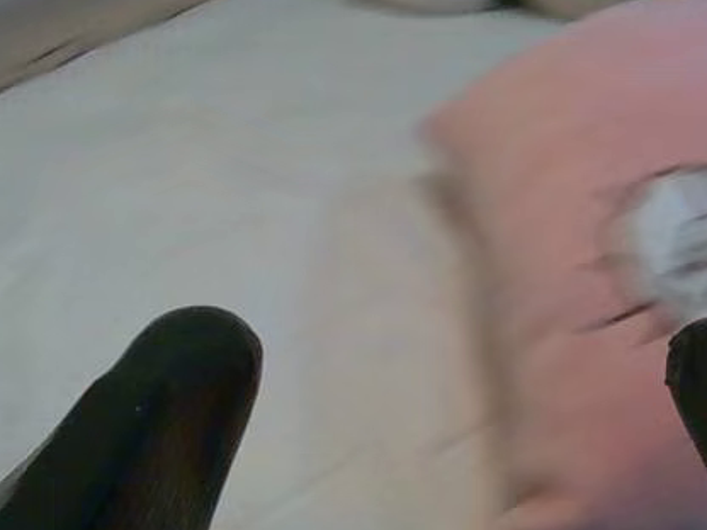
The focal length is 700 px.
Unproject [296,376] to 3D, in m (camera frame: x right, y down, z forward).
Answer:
(-0.028, 0.056, 0.352)

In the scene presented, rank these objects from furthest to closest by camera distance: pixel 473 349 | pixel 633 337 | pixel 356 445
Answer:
pixel 473 349, pixel 356 445, pixel 633 337

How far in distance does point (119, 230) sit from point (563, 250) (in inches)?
12.44

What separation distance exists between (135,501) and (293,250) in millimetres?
391

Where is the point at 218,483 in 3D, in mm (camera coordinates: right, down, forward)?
(-18, 29, 94)

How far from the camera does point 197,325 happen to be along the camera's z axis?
9.7 cm

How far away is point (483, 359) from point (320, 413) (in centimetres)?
9.4

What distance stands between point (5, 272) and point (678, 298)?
371 millimetres

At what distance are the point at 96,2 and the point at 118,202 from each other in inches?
20.34

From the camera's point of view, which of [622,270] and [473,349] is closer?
[622,270]

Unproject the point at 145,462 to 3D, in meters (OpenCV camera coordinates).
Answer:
(-0.020, 0.019, 0.069)

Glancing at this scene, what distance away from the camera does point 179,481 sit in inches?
3.06

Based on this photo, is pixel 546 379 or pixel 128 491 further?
pixel 546 379

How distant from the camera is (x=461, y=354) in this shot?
369 millimetres

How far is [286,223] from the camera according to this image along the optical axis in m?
0.488

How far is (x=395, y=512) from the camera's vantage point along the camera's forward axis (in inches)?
11.32

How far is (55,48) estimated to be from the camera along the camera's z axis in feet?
2.687

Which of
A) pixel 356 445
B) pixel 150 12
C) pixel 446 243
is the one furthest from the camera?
pixel 150 12

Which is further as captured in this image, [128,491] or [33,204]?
[33,204]

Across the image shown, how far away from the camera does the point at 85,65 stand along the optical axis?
807mm

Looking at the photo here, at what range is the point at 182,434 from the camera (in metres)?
0.078

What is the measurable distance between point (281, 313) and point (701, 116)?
0.236 m

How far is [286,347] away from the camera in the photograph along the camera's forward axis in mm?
372
